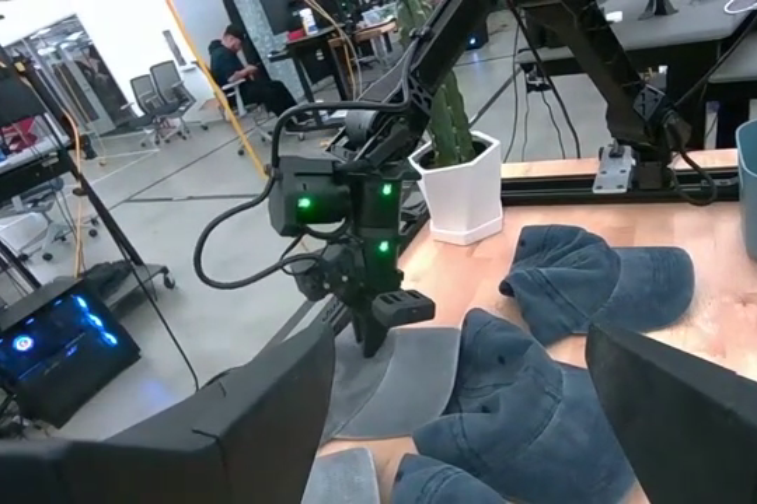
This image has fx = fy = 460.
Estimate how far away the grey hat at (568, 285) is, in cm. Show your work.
Real size ≈ 21.0 cm
Edges: (499, 285), (693, 285)
Size in the image = 693 − 499 = 194 px
Depth = focal length × real size / size in the image = 460 × 21.0 / 194 = 49.8 cm
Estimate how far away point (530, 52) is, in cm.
115.8
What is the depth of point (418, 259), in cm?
73.6
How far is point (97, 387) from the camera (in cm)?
222.9
